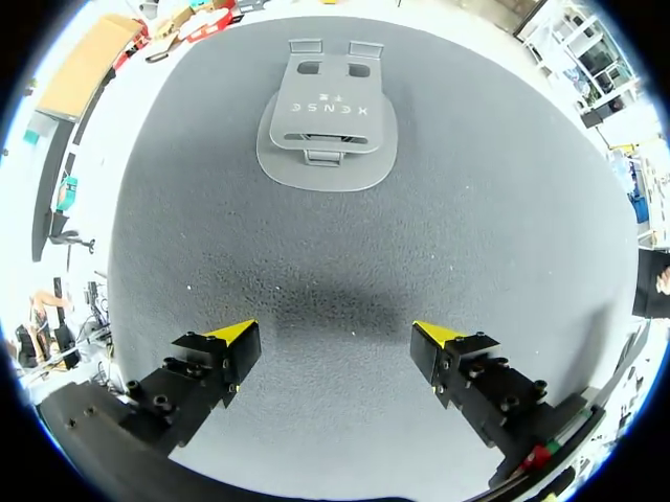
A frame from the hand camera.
Depth reading at the point at (163,139), in centimeters?
Answer:
Approximately 11.4 centimetres
Depth reading at the point at (221,352), in centimeters?
Answer:
Approximately 6.3 centimetres
Depth reading at the point at (365,89), in centimeters?
Answer:
Approximately 10.2 centimetres
Depth reading at the point at (185,86), in centimeters?
Answer:
Approximately 11.7 centimetres
Depth reading at the point at (381,277), in centimeters?
Answer:
Approximately 11.6 centimetres
Depth reading at the point at (314,197), in centimeters?
Answer:
Approximately 11.6 centimetres
At what distance from the camera does the point at (361,60) appear, in centimeters?
Answer:
Approximately 10.3 centimetres
